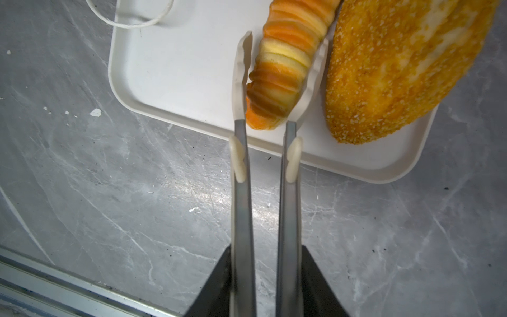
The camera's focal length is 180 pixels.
If this image were mirrored top-to-bottom, would the ridged loaf @ (285, 63) then be to the left or right of the seeded loaf @ (397, 63)?

Left.

If I flick the seeded loaf @ (397, 63) sideways toward whichever left-or-right border of the image is closest, does it go right or left?

Right.

